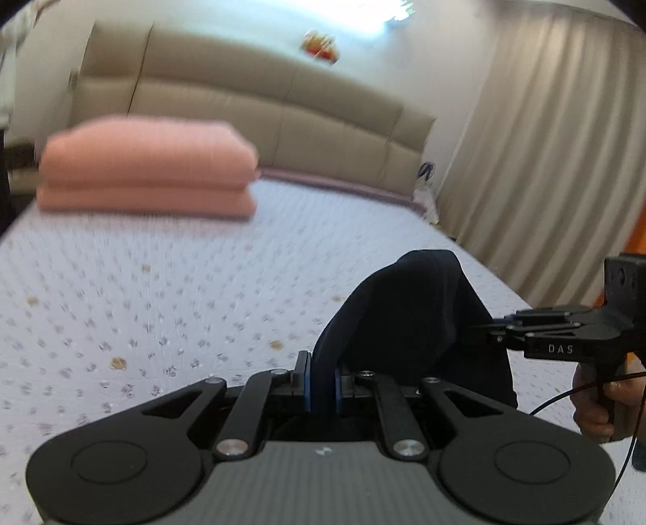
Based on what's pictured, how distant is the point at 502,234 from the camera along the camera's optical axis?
67.67 inches

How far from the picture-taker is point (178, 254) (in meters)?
0.523

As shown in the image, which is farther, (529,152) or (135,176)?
(529,152)

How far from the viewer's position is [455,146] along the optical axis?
6.424 feet

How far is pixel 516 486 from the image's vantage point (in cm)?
4.0

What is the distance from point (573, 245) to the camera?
1.311 metres

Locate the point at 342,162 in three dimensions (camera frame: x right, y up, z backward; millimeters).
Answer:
(91, 608, -1428)

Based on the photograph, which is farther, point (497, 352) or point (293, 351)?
point (293, 351)

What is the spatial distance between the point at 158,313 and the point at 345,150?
1294 millimetres

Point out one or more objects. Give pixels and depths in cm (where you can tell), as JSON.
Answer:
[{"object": "bed", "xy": [162, 291], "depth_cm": 42.1}, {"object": "dark garment", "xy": [408, 319]}, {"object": "headboard", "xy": [263, 105], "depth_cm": 113.0}]

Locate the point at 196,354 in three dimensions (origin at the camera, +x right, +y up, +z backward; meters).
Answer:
(-0.160, -0.088, -0.347)

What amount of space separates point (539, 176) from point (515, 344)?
1861 mm

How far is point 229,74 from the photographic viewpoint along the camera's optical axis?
39.45 inches

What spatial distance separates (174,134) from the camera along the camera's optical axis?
2.017 ft

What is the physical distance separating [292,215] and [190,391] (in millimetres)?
856

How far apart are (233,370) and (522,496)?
1.155 feet

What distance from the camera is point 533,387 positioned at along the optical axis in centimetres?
51.4

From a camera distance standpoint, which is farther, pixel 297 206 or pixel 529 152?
pixel 529 152
